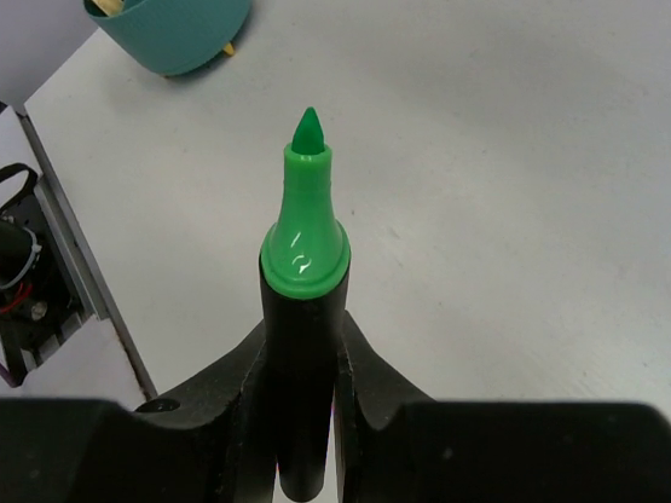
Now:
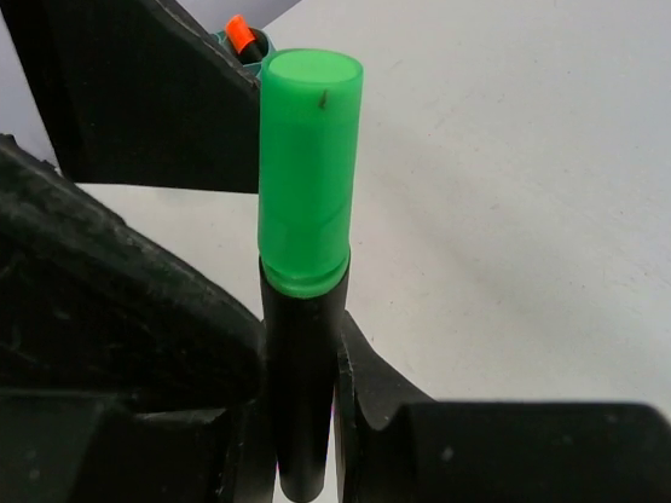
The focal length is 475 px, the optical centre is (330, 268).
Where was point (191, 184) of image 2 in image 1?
moved
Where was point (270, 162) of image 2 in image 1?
moved
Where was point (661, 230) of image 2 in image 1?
[660, 42]
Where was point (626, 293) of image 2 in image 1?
[624, 115]
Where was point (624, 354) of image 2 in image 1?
[625, 179]
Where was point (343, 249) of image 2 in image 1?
moved
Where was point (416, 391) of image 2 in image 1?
on the gripper
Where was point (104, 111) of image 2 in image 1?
out of view
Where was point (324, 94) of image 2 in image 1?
moved
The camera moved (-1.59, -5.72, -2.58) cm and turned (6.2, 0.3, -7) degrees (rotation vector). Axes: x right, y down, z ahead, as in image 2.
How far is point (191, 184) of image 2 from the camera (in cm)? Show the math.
Match in image 1: it moved, so can't triangulate
Depth by eye ≈ 13.1 cm
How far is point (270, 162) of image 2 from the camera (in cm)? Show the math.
Match in image 1: it moved, so can't triangulate
Depth by eye ≈ 7.0 cm
